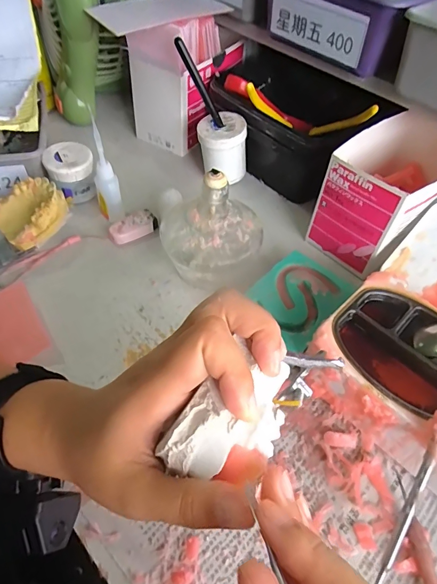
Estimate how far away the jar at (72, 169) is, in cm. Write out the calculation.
Edge pixels: (74, 141), (74, 204)
Actual size ≈ 6.8 cm
Size in pixels = 204 - 141 = 63 px
Focal length ≈ 390 px
Distance = focal length · actual size / size in pixels = 390 · 6.8 / 63 = 42.1 cm
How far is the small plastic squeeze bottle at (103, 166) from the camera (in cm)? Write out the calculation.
Edge pixels: (91, 109), (110, 223)
Actual size ≈ 11.6 cm
Size in pixels = √((110 - 91)² + (223 - 109)²) = 116 px
Distance = focal length · actual size / size in pixels = 390 · 11.6 / 116 = 39.0 cm
